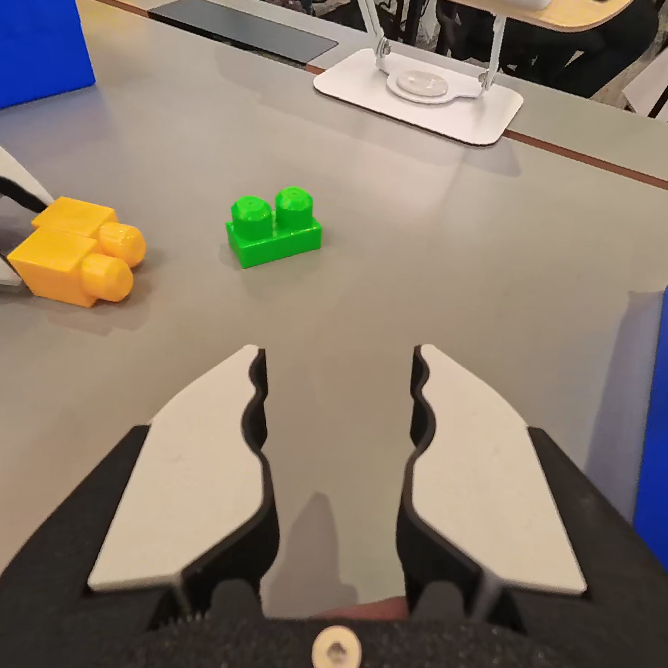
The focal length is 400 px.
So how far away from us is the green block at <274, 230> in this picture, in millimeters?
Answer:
301 mm
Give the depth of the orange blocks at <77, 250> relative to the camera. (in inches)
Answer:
9.9 in
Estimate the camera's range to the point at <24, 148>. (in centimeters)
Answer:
37.6 cm
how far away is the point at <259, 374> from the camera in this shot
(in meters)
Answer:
0.121 m
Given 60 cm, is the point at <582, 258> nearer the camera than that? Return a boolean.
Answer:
True
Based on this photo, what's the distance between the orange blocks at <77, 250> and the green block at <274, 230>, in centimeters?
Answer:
12.4 cm
